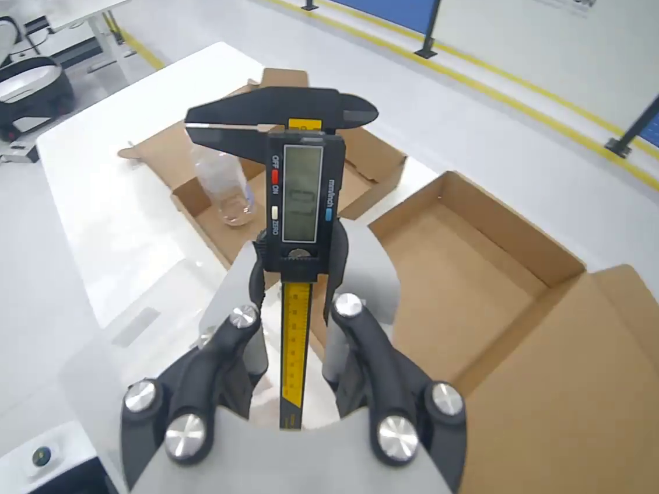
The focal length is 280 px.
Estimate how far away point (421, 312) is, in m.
0.375
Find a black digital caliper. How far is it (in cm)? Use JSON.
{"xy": [301, 158], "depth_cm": 10.4}
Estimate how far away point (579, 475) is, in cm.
24.9
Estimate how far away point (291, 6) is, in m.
2.833
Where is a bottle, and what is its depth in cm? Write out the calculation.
Position in the image: (218, 171)
Edges: (204, 190), (244, 174)
Size in the image = √((244 − 204)² + (190 − 174)²) = 43 px
Real size ≈ 6.0 cm
Distance from the camera = focal length × real size / size in the image = 280 × 6.0 / 43 = 39.1 cm
